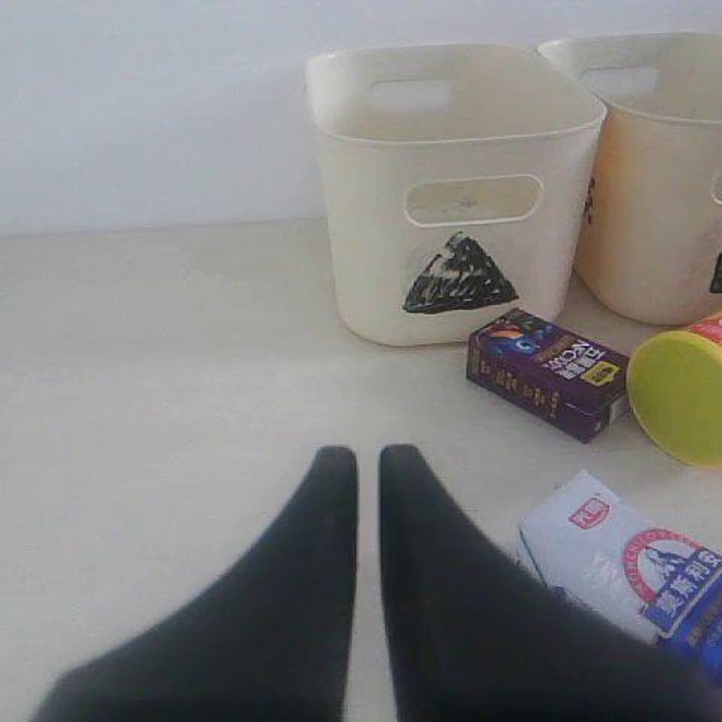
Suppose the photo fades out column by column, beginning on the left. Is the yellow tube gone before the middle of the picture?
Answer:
No
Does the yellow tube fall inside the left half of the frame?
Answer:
No
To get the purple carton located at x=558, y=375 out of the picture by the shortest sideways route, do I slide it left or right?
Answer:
Right
